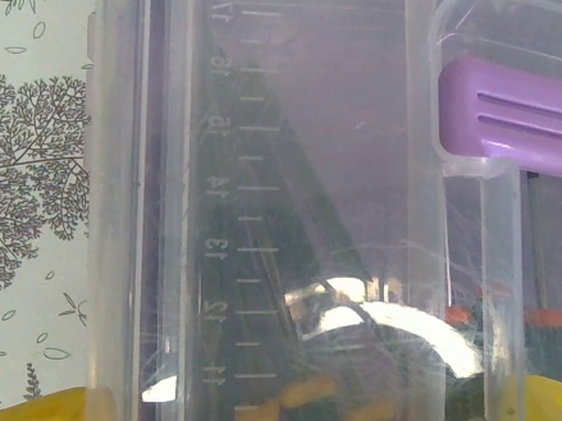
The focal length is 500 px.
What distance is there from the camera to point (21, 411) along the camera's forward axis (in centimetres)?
8.3

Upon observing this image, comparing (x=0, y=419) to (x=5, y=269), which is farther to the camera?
(x=5, y=269)

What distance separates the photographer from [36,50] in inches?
8.14

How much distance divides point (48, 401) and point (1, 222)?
5.39 inches

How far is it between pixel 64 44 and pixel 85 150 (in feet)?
0.15

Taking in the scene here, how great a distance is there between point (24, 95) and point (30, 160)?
0.088ft

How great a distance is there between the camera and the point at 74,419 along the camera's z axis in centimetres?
8.4

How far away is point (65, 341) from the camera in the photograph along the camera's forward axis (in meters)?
0.20

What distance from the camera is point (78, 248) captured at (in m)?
0.20

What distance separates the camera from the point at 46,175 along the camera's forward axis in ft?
0.66

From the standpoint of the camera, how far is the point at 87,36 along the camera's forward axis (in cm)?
20.8

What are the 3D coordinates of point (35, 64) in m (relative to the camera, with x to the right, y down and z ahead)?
(-0.100, -0.059, 0.206)

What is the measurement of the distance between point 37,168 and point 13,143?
0.54 inches

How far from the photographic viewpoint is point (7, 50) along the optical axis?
0.21 meters

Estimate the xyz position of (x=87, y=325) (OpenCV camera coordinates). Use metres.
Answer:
(-0.075, 0.045, 0.195)
